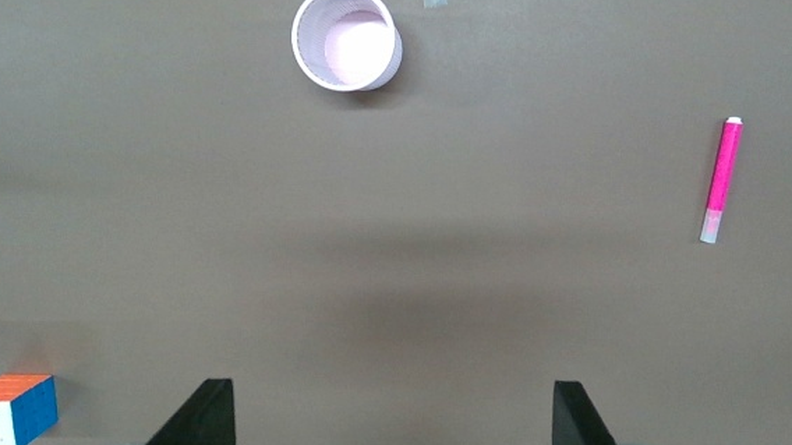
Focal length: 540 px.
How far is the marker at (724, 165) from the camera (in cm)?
54.8
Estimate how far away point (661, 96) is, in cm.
54.5
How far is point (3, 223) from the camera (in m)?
0.60
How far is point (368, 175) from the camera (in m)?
0.57
